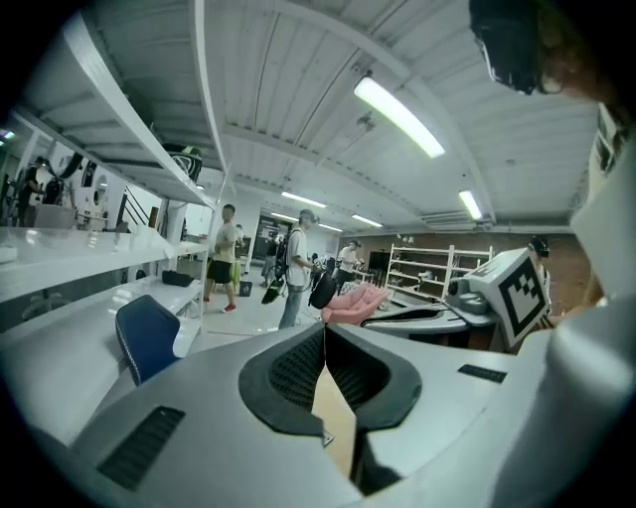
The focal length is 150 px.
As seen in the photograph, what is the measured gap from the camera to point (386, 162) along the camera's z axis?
2.231m

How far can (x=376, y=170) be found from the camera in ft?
8.309

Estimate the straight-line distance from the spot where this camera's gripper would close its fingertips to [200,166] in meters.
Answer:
1.295

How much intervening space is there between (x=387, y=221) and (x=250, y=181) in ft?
15.084

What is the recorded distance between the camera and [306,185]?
12.404 ft

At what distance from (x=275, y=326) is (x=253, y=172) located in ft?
11.985

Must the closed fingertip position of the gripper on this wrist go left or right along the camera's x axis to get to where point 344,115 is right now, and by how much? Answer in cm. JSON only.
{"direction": "right", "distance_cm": 29.0}

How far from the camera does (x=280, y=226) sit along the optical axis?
547.4cm

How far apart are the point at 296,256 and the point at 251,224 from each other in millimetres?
3993

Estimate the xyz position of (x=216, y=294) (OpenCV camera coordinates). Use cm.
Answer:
(-214.1, 86.3, 264.7)

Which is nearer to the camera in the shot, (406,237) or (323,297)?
(323,297)

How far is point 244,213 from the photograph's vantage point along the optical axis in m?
4.776

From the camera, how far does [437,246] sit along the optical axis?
3.792 meters

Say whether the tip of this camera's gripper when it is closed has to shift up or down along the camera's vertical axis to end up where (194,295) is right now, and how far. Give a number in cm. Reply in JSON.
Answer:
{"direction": "down", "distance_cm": 34.7}

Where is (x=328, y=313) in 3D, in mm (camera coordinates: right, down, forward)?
(100, 799, 1878)

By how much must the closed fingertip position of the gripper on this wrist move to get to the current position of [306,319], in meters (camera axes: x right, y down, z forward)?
(-0.263, 1.164, 2.428)

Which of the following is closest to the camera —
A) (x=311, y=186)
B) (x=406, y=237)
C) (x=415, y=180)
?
(x=415, y=180)

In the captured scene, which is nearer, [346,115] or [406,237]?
[346,115]

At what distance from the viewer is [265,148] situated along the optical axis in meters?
2.150

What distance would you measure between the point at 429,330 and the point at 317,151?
2.908m

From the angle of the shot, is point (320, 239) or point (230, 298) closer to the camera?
point (230, 298)

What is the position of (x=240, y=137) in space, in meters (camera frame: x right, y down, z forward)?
(-1.260, -1.819, 1.857)

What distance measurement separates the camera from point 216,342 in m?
1.359

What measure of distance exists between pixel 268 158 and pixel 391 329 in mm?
3537

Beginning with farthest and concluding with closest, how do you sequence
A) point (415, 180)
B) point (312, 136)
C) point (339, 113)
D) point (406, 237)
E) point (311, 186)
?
point (406, 237) → point (311, 186) → point (415, 180) → point (312, 136) → point (339, 113)

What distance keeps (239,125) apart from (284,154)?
0.891m

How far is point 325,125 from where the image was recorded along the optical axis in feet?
5.680
